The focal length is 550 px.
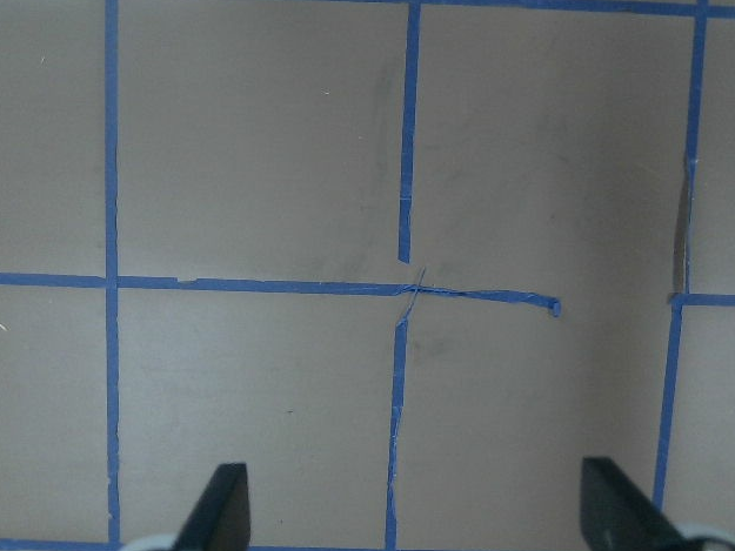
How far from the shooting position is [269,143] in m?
0.447

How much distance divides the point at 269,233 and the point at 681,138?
351 mm

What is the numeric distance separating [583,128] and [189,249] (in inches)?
13.43

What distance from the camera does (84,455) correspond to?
47.1cm

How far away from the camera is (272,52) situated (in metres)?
0.440

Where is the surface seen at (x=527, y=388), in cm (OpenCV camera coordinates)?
(13.8, 9.8, 47.2)

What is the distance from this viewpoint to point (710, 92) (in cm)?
44.9

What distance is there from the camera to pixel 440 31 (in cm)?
44.0

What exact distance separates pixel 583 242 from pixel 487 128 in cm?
12.6

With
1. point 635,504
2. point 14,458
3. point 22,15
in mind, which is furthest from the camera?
point 14,458

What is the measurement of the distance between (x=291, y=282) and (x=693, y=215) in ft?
1.128

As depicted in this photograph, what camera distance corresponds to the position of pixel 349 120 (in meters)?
0.447

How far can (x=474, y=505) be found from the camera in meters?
0.482

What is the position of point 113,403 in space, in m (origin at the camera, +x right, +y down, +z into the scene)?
(-0.217, 0.110, 0.467)

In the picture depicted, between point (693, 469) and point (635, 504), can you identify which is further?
point (693, 469)

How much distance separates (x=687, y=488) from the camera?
0.484m

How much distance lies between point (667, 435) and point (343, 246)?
1.080ft

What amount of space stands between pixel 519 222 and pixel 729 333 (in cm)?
20.9

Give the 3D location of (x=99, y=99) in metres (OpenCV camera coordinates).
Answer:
(-0.217, -0.143, 0.442)

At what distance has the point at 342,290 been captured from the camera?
46.1 centimetres

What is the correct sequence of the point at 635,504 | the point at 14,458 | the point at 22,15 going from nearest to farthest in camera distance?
the point at 635,504, the point at 22,15, the point at 14,458
